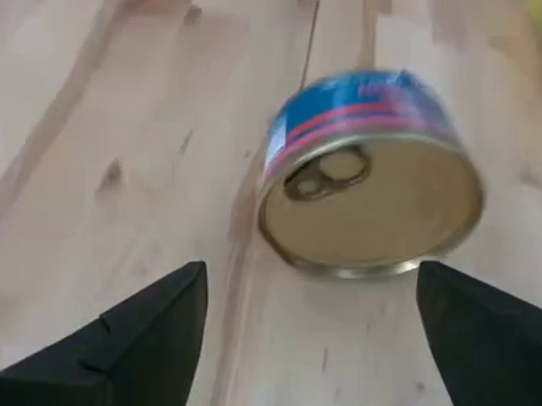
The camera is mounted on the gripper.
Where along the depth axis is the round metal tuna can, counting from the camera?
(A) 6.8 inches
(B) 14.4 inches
A
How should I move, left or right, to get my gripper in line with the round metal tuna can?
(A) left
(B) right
B
